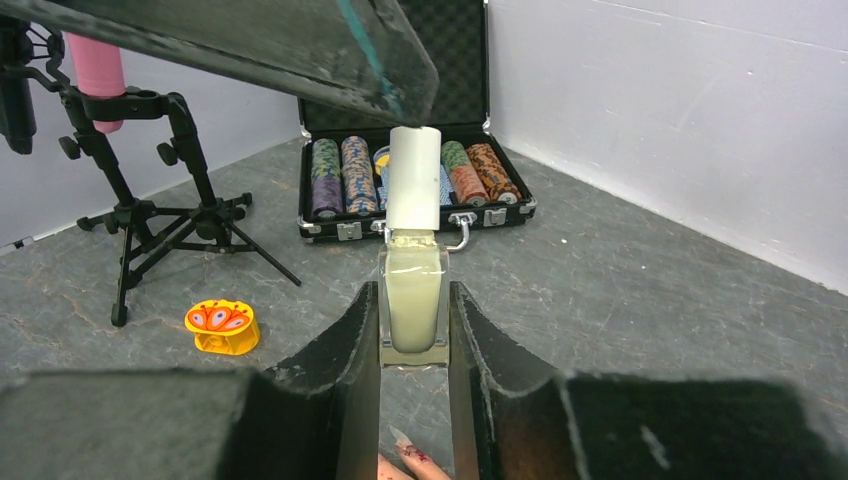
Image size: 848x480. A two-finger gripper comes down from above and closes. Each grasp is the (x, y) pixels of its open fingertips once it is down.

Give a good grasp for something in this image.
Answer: [[205, 371], [230, 298]]

